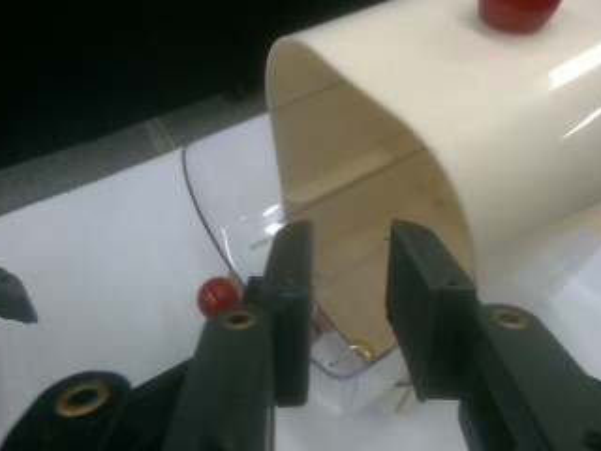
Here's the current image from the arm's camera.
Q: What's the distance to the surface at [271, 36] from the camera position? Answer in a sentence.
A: The surface at [271, 36] sits 145.0 centimetres from the camera.
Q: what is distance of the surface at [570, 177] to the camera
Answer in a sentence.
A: The image puts the surface at [570, 177] at a depth of 12.4 centimetres.
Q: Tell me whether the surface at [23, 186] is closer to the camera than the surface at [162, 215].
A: nope
